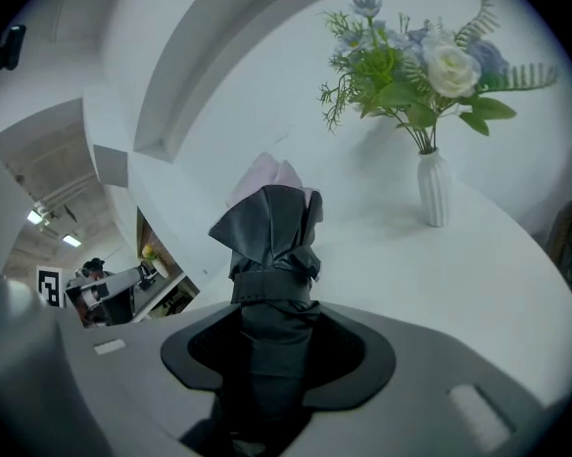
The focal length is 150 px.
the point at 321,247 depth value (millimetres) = 354
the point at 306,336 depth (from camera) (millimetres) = 80
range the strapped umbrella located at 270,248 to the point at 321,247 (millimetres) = 278
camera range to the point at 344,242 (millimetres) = 322
